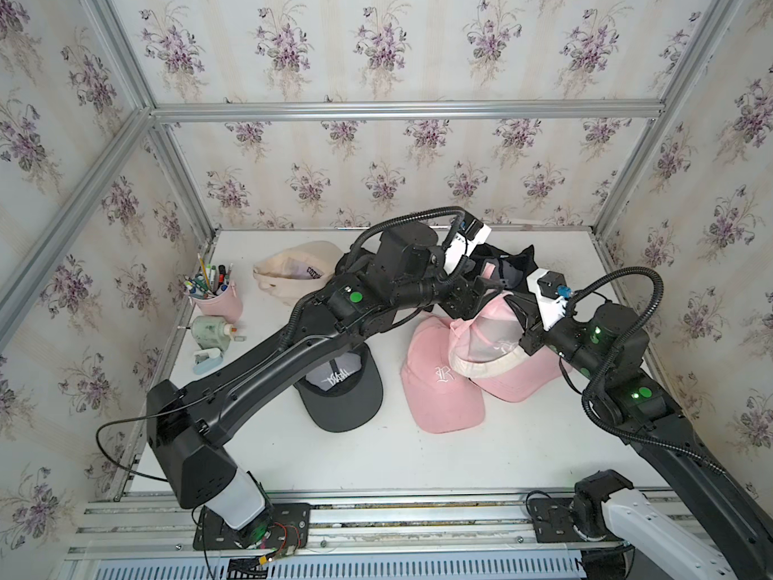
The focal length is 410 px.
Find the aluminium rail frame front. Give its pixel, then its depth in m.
(424, 539), 0.741 m
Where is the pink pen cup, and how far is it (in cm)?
(211, 289), 99.0 cm
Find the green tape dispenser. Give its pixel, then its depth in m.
(211, 332), 0.925 m
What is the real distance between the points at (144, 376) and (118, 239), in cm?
32.5
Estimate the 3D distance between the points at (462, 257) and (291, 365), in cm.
33.2
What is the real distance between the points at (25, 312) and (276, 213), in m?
0.691
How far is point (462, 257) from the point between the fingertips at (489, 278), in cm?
5.6
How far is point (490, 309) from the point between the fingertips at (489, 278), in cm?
9.9
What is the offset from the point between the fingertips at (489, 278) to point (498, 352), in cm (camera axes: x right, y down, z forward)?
4.8, 14.6, 13.6
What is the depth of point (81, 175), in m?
0.776
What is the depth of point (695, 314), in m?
0.923
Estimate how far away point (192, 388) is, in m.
0.431
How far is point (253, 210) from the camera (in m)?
1.222
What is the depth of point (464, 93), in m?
0.977
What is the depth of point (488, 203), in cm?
124.3
